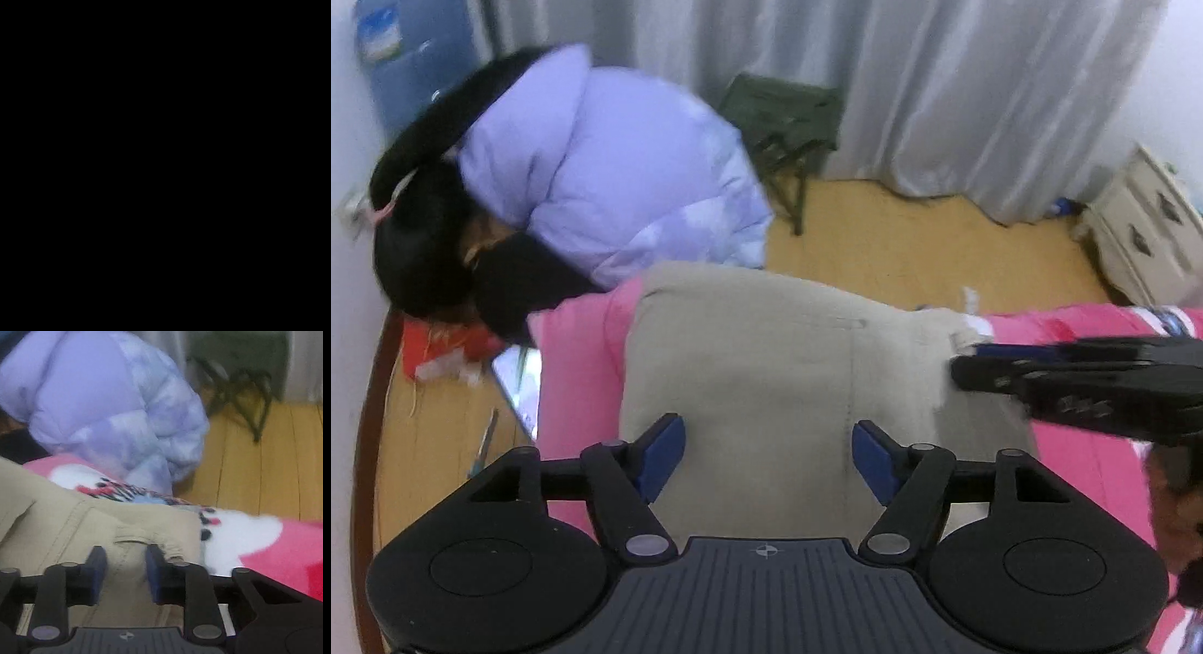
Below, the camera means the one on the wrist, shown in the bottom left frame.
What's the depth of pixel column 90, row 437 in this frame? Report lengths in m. 0.449
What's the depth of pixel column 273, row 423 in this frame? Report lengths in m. 0.944
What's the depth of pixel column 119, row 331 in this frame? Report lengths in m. 0.539
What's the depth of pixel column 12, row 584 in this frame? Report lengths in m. 0.073
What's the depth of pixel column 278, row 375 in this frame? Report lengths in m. 0.921
